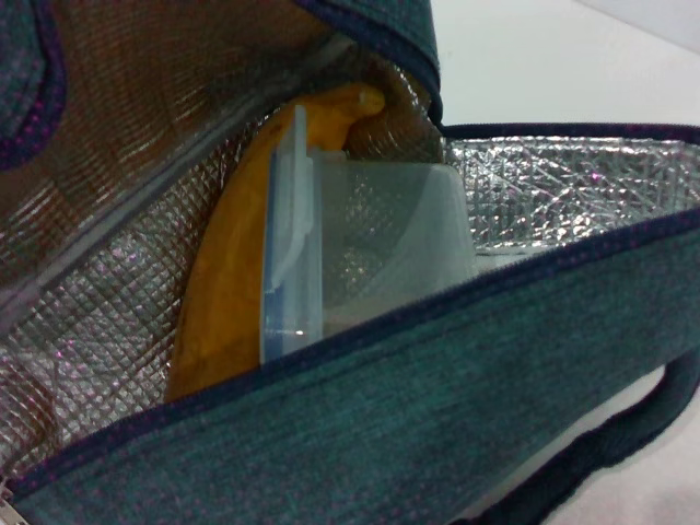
Which one is deeper in the image, the spot at pixel [475, 35] or the spot at pixel [640, 501]? Answer in JSON. -> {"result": "spot at pixel [475, 35]"}
Distance of the spot at pixel [607, 19] from the lens, in inches? Answer in JSON. -> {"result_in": 16.6}
The spot at pixel [572, 493] from the spot at pixel [640, 501], distance, in inches? Answer in JSON. -> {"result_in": 1.0}
